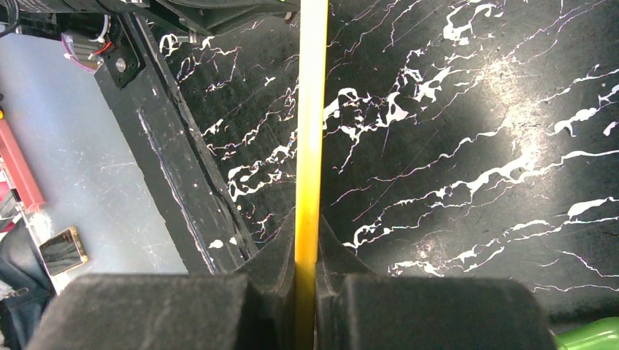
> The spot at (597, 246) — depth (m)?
about 0.258 m
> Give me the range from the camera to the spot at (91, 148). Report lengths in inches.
about 21.8 in
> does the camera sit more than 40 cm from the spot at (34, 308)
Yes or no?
yes
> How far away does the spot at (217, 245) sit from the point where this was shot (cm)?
about 46.0 cm
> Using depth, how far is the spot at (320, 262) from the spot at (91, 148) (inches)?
about 24.1 in
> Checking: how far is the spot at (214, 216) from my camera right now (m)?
about 0.451 m
